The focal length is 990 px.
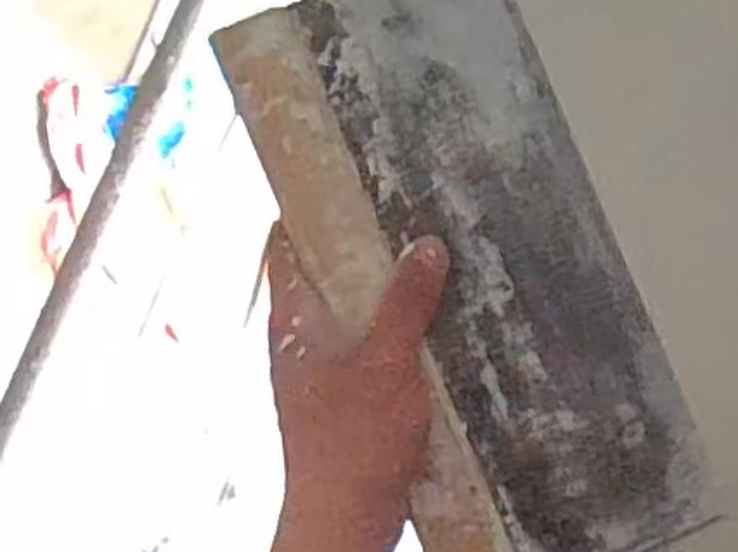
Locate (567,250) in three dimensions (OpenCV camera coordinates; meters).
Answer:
(0.077, -0.010, 0.386)

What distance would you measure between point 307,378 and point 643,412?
0.13 m

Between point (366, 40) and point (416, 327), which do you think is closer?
point (416, 327)

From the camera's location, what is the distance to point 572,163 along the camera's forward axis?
387 millimetres

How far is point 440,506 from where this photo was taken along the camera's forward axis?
0.37 m

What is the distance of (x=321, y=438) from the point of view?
1.153ft

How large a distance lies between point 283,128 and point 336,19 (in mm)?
49

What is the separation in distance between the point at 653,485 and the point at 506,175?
5.21 inches

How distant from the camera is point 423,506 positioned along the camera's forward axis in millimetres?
374

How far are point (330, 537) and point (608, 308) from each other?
139 mm

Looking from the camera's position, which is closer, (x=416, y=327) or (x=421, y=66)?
(x=416, y=327)

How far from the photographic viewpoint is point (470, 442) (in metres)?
0.38

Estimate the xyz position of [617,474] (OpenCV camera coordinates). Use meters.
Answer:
(0.096, 0.077, 0.381)

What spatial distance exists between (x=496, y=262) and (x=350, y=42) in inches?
4.06

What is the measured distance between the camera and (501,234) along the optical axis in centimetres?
38.6

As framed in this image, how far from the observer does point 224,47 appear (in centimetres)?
38.1

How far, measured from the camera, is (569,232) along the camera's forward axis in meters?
0.39

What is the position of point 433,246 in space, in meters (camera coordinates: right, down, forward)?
(0.025, -0.011, 0.377)

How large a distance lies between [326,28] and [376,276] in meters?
0.10

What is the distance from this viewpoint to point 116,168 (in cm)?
132.1
